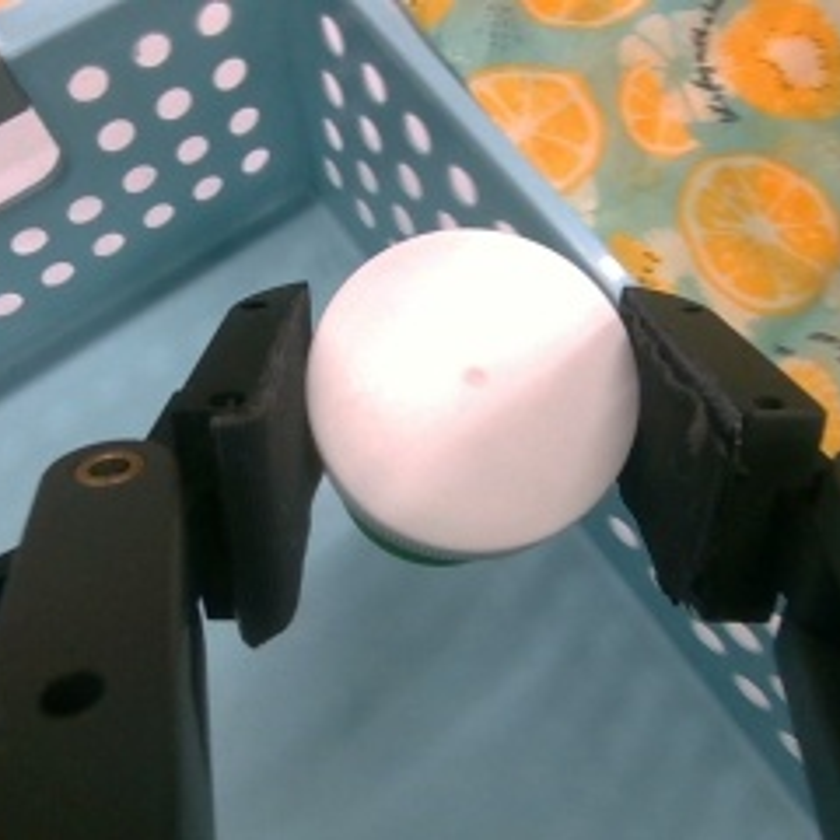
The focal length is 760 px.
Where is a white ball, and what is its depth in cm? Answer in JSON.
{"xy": [470, 386], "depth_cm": 8.6}
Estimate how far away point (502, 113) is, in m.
0.228
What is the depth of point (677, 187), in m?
0.224
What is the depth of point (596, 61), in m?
0.236
